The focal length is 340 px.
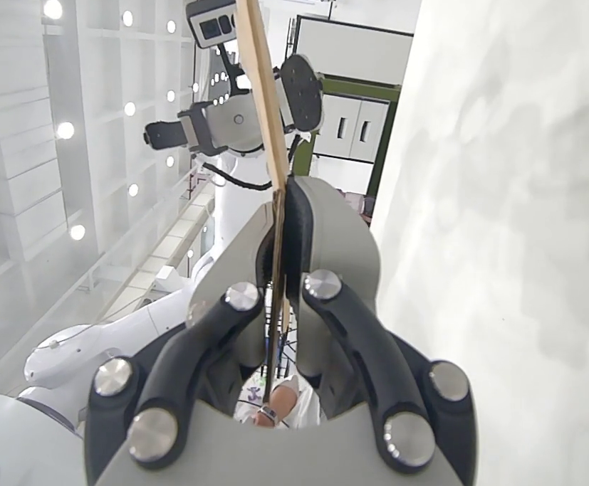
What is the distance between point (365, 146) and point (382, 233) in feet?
3.597

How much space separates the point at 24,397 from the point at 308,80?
1.881 ft

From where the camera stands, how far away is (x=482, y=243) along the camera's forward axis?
0.956 feet

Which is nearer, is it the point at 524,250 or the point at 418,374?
the point at 418,374

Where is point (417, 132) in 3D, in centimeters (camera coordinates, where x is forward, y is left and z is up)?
(46.0, -17.4, 15.8)

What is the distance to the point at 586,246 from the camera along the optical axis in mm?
184

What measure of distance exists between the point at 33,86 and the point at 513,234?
538.4cm

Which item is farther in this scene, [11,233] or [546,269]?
[11,233]

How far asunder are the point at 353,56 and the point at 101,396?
1.603m

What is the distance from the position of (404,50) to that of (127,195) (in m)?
5.652

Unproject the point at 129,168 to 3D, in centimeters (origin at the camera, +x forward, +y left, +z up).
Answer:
(563.7, 282.4, 128.7)

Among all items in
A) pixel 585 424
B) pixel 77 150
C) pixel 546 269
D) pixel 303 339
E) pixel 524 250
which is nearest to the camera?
pixel 303 339

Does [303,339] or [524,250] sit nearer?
[303,339]

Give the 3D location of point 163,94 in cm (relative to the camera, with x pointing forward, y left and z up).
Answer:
(590.4, 243.7, 274.9)

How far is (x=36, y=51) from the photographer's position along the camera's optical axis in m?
3.800

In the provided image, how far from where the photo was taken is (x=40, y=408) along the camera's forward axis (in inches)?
18.39

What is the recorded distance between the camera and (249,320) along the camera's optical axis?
0.085 meters

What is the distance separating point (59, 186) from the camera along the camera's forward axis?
15.023ft

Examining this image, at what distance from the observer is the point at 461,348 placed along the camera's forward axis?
0.315 meters

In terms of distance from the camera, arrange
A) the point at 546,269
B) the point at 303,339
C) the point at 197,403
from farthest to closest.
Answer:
the point at 546,269
the point at 303,339
the point at 197,403

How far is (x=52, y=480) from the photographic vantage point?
380 mm

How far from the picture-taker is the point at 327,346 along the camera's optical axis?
0.285 ft

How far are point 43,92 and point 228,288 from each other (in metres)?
5.460
